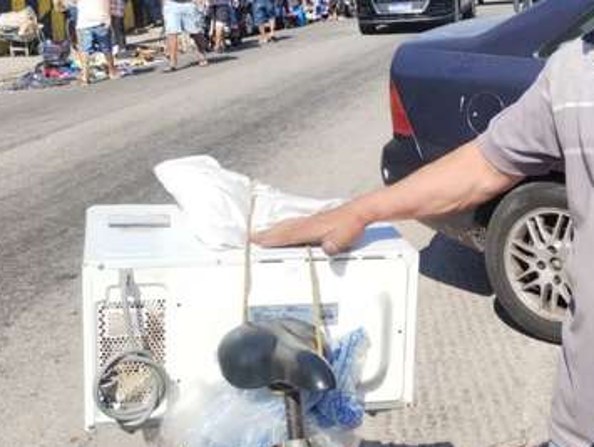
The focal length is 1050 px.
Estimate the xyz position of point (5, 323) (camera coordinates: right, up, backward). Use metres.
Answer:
(-1.40, -0.48, -5.20)

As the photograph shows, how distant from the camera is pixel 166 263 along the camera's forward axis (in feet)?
6.70

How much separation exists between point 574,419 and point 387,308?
0.43 meters

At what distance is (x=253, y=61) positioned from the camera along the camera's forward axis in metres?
18.0

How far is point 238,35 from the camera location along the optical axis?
73.1 feet

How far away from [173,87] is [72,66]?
12.9ft

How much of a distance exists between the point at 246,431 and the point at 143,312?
1.09 feet

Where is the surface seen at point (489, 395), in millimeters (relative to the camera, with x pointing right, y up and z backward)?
(755, -674, -4111)

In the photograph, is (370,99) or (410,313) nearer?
(410,313)

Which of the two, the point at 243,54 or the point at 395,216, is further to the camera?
the point at 243,54

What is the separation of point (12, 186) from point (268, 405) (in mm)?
6854

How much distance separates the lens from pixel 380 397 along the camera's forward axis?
2186mm

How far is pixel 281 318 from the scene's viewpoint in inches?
81.5

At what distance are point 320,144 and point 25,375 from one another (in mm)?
5125

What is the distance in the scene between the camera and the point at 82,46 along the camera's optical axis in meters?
16.3

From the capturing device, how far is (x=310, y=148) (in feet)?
30.1

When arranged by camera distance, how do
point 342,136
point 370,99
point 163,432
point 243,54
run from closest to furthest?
point 163,432
point 342,136
point 370,99
point 243,54

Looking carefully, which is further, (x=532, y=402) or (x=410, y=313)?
(x=532, y=402)

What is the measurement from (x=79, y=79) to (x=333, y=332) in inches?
610

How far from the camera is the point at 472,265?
19.0ft

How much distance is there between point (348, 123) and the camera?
1050 cm

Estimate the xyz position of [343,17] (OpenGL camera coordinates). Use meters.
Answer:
(1.44, 6.31, -32.02)

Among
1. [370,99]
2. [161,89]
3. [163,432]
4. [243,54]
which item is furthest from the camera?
[243,54]
